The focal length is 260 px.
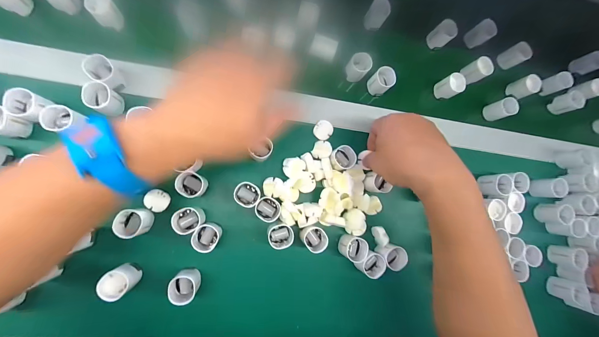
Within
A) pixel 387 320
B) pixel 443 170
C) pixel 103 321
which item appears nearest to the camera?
pixel 443 170

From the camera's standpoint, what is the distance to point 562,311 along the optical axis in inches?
17.59

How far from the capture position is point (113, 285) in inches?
10.83

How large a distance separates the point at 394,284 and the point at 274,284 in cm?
17.4

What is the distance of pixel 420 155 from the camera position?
25.0 cm

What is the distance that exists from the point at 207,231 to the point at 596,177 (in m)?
0.582

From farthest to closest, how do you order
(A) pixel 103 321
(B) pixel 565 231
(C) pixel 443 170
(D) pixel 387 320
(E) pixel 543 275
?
(E) pixel 543 275 → (B) pixel 565 231 → (D) pixel 387 320 → (A) pixel 103 321 → (C) pixel 443 170

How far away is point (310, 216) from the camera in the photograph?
328 millimetres

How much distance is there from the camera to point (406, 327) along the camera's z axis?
350mm

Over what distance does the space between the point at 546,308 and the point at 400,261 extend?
38.3 centimetres

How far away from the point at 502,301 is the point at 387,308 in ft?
0.541

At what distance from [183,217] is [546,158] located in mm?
603

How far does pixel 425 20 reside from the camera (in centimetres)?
49.8

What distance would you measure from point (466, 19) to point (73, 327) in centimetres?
69.9

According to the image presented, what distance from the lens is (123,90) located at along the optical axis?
0.320m

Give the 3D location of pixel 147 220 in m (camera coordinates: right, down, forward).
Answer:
(-0.177, 0.061, 0.297)

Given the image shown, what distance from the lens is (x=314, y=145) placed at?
0.355 metres

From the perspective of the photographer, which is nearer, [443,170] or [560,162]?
[443,170]

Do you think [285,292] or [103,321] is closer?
[103,321]

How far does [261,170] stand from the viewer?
352mm

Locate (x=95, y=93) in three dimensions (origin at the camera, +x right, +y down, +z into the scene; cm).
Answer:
(-23.9, -8.8, 29.9)

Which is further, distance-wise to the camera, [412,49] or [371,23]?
[412,49]

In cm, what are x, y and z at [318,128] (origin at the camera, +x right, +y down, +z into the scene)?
(2.7, -5.6, 35.7)
